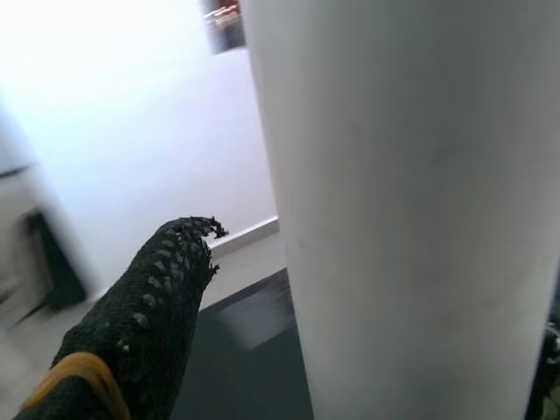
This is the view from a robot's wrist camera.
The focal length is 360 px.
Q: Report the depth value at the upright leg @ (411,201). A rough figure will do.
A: 4 centimetres
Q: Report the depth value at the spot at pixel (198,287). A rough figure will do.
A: 8 centimetres
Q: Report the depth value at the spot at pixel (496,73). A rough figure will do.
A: 4 centimetres
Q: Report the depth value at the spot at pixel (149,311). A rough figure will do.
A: 6 centimetres
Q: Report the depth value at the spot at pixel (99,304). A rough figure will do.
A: 6 centimetres
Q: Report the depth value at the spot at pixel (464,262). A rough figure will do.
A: 5 centimetres
